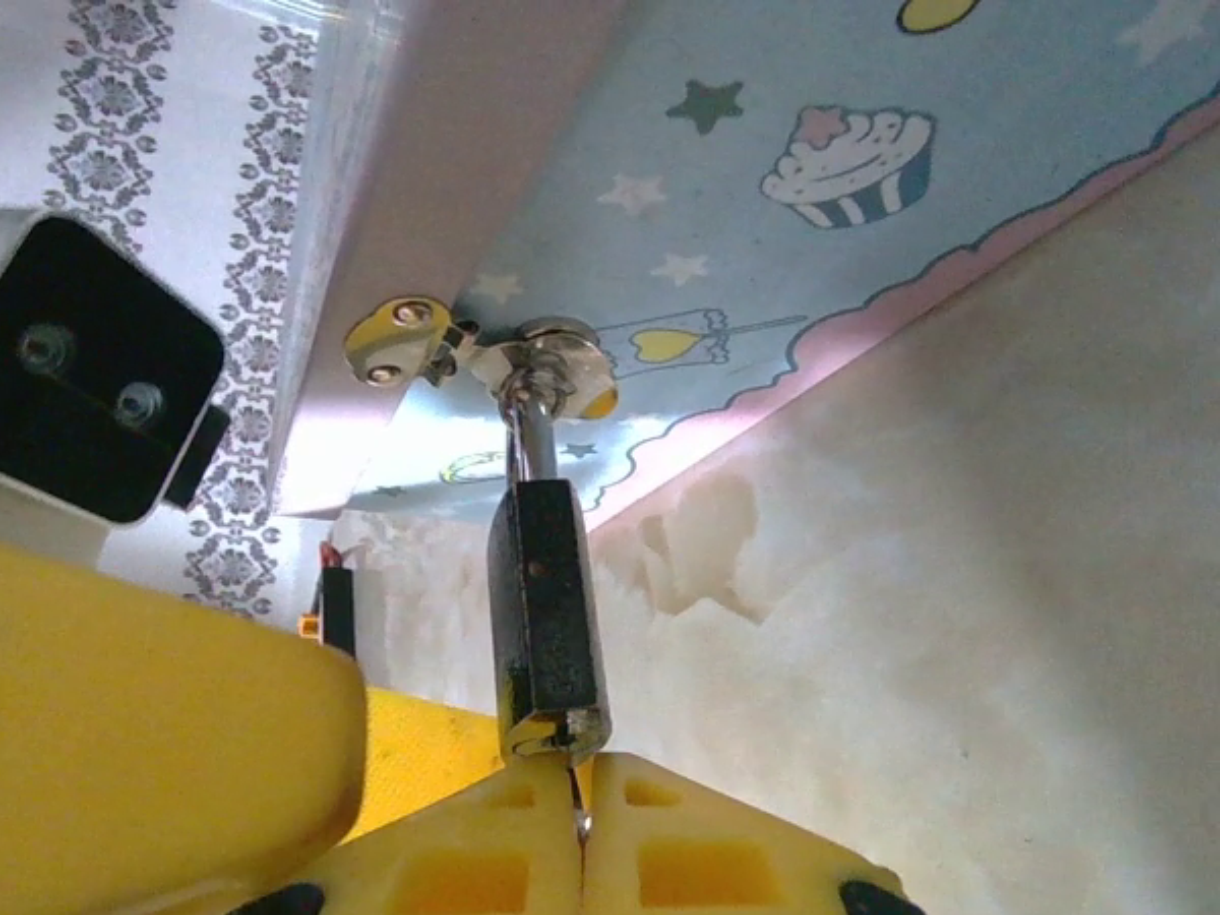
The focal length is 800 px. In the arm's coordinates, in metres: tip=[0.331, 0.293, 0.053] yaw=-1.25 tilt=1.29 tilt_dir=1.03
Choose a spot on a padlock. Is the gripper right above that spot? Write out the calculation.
Padlock: at (543, 611)
Where the gripper would land: (855, 797)
Offset right in the picture ≈ 0.008 m, after correcting for the viewing angle (in raw pixels, the point is left of the landing spot)
Offset up in the picture ≈ 0.021 m
Picture right, in the arm's axes = (cos(yaw), sin(yaw)) = (cos(-1.25), sin(-1.25)) = (0.315, -0.949)
Picture up, in the arm's axes = (-sin(yaw), cos(yaw)) = (0.949, 0.315)
Move = offset right * picture right + offset up * picture up = 0.008 * (0.315, -0.949) + 0.021 * (0.949, 0.315) = (0.022, -0.001) m
Goal = tip + move = (0.331, 0.293) + (0.022, -0.001) = (0.353, 0.292) m
Distance to move = sqrt(0.022^2 + (-0.001)^2) = 0.022 m
Lined up (within 0.02 m)? 0.022 >= 0.02, so no
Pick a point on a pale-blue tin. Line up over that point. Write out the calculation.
Pale-blue tin: at (832, 204)
Where the gripper would land: (855, 797)
Offset right in the picture ≈ 0.041 m, after correcting for the viewing angle (in raw pixels, the point is left of the landing spot)
Offset up in the picture ≈ 0.058 m
Picture right, in the arm's axes = (cos(yaw), sin(yaw)) = (cos(-1.25), sin(-1.25)) = (0.315, -0.949)
Picture up, in the arm's axes = (-sin(yaw), cos(yaw)) = (0.949, 0.315)
Move = offset right * picture right + offset up * picture up = 0.041 * (0.315, -0.949) + 0.058 * (0.949, 0.315) = (0.068, -0.021) m
Goal = tip + move = (0.331, 0.293) + (0.068, -0.021) = (0.399, 0.272) m
Distance to move = sqrt(0.068^2 + (-0.021)^2) = 0.071 m
Lined up already (within 0.02 m)? 0.071 >= 0.02, so no
